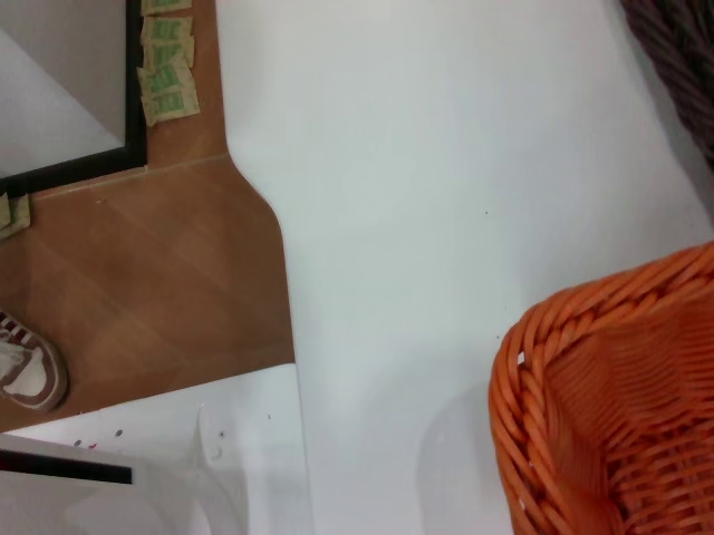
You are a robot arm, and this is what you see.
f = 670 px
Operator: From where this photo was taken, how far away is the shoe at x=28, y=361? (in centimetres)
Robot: The camera is 124.2 cm from the shoe at x=28, y=361.
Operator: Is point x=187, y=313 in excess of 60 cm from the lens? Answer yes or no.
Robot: yes
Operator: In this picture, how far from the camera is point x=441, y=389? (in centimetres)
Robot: 28.2 cm.
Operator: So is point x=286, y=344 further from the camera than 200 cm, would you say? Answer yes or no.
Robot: no
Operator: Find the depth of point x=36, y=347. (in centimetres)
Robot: Maybe 125.2 cm.
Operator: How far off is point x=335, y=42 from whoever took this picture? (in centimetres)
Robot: Close to 35.5 cm.
